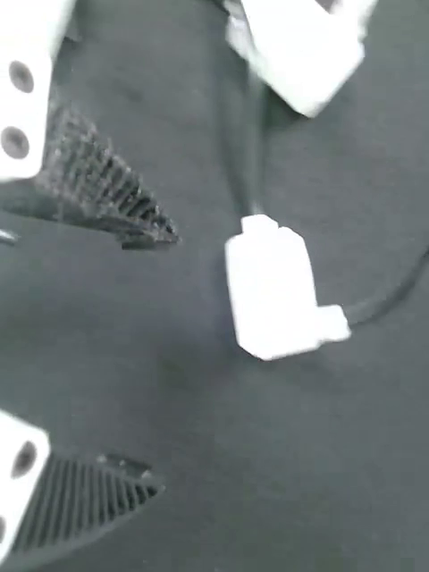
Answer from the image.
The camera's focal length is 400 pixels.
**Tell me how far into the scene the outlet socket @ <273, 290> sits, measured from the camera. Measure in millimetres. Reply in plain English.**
Roughly 161 mm.

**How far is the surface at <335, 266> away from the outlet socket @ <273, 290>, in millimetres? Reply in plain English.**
Best guess: 39 mm.

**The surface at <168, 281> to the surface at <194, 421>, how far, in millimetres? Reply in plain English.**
64 mm

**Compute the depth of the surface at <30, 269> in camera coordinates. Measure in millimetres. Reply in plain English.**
Looks like 178 mm.

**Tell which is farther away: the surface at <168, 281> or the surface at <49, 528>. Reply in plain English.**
The surface at <168, 281> is farther.

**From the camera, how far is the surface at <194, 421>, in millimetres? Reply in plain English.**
Roughly 183 mm.

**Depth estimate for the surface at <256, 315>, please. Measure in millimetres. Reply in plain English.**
It's 162 mm away.

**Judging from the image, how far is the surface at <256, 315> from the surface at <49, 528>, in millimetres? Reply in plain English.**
Around 101 mm, point to point.

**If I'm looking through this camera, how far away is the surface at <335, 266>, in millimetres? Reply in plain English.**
Estimated at 183 mm.

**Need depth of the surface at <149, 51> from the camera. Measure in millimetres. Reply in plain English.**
The depth is 177 mm.

